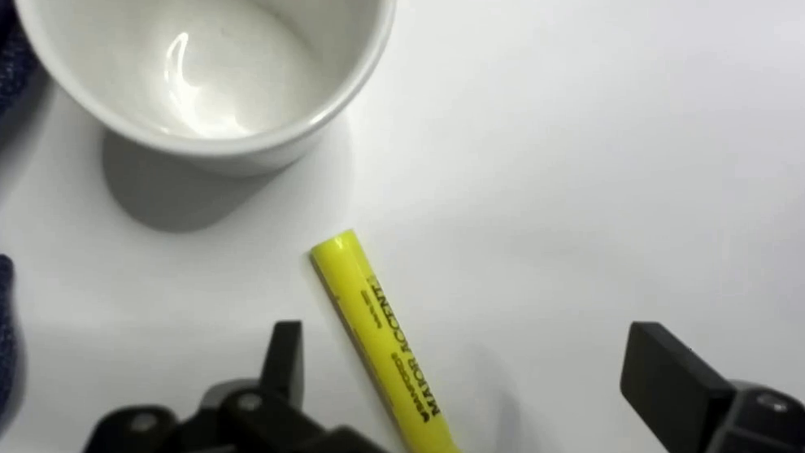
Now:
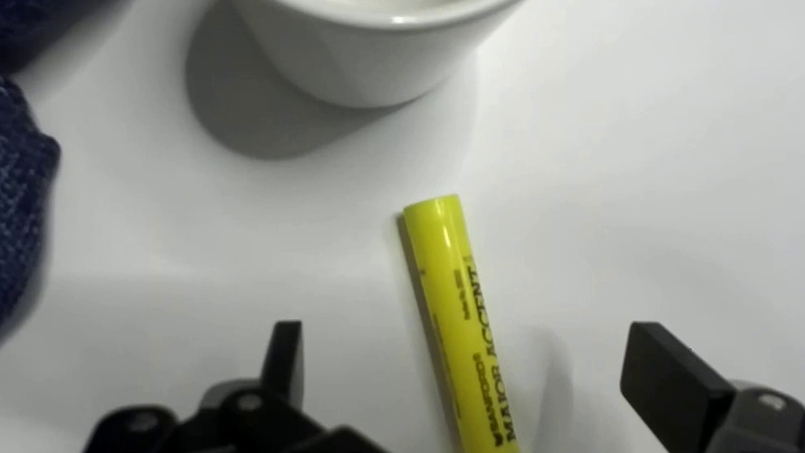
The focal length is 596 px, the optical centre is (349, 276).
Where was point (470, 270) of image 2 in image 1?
[374, 288]
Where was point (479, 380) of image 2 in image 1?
[400, 373]
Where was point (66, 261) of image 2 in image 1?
[39, 353]
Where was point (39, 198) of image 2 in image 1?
[5, 309]
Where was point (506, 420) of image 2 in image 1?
[428, 399]
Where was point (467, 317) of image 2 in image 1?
[379, 326]
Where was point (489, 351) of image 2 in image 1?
[404, 348]
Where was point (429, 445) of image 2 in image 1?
[374, 431]
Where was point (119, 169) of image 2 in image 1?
[66, 266]
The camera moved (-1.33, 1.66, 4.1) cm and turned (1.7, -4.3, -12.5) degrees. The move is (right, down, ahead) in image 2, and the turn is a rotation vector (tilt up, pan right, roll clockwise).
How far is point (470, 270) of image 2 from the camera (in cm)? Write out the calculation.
Same point in image 1: (374, 288)
Lens distortion: small
Corrected for the turn = (374, 288) rotated by (-1.7, 4.3, 12.5) degrees = (414, 316)
Parallax in x = 414 - 470 = -56 px
Pixels from centre = 414 - 349 = 65 px
Depth = (focal length * move right - pixels from centre * move ahead) / parallax = (596 * (-1.33) - 65 * 4.1) / (-56) = (-792.68 - 266.5) / (-56) = -1059.18 / (-56) = 18.9 cm
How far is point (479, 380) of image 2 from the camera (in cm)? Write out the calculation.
Same point in image 1: (400, 373)
Lens distortion: small
Corrected for the turn = (400, 373) rotated by (-1.7, 4.3, 12.5) degrees = (421, 406)
Parallax in x = 421 - 479 = -58 px
Pixels from centre = 421 - 349 = 72 px
Depth = (focal length * move right - pixels from centre * move ahead) / parallax = (596 * (-1.33) - 72 * 4.1) / (-58) = (-792.68 - 295.2) / (-58) = -1087.88 / (-58) = 18.8 cm
